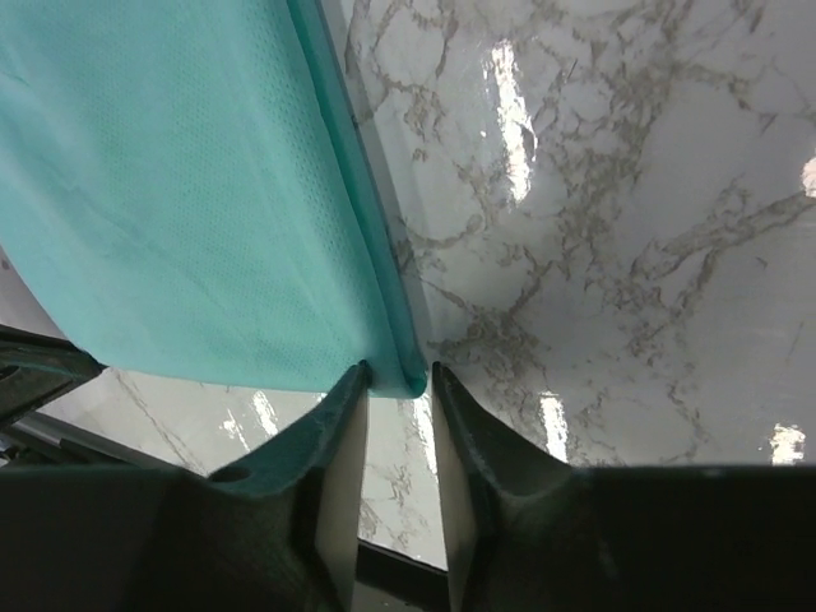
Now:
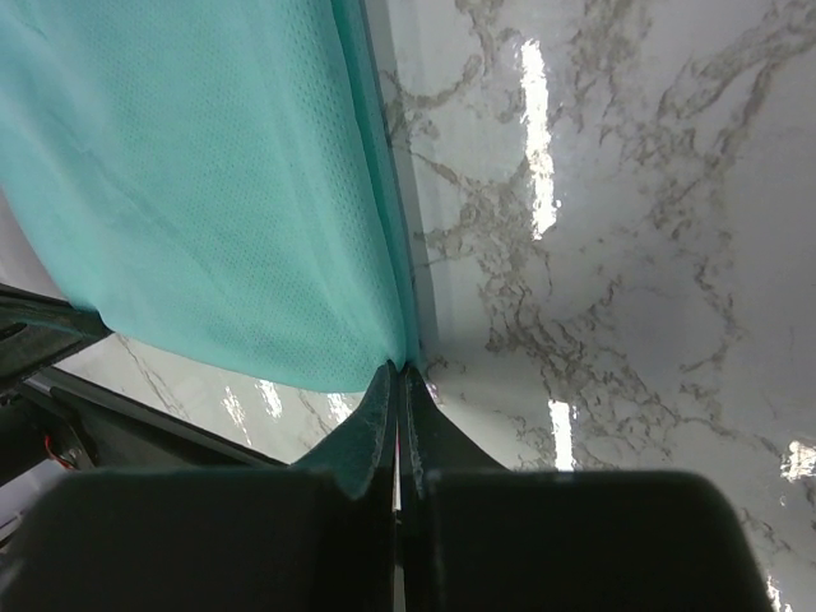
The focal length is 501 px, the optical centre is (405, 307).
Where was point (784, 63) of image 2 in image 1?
[724, 251]
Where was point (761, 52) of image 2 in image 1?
[707, 242]
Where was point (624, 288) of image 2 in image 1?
[610, 398]
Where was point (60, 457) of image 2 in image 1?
hidden
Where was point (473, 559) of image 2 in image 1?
on the gripper
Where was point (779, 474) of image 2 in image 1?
hidden
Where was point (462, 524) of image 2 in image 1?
on the gripper
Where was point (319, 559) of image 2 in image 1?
on the gripper
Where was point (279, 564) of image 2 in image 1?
on the gripper
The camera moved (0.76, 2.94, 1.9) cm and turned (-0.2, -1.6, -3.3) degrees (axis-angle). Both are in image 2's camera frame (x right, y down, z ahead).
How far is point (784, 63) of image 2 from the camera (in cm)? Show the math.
Same point in image 1: (724, 251)
Lens distortion: small
With the camera's turn undone = (724, 251) rotated by (0.2, 1.6, 3.3) degrees = (747, 267)
Disparity in y = 267 - 63 = 204 px
Pixels from centre = 267 - 307 = -40 px
Depth = (focal length * move down - pixels from centre * move ahead) / disparity = (501 * 2.94 - (-40) * 1.9) / 204 = (1472.94 - (-76)) / 204 = 1548.94 / 204 = 7.6 cm
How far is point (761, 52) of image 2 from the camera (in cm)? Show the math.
Same point in image 1: (707, 242)
Lens distortion: small
With the camera's turn undone = (707, 242) rotated by (0.2, 1.6, 3.3) degrees = (730, 257)
Disparity in y = 257 - 52 = 205 px
Pixels from centre = 257 - 307 = -50 px
Depth = (focal length * move down - pixels from centre * move ahead) / disparity = (501 * 2.94 - (-50) * 1.9) / 205 = (1472.94 - (-95)) / 205 = 1567.94 / 205 = 7.6 cm
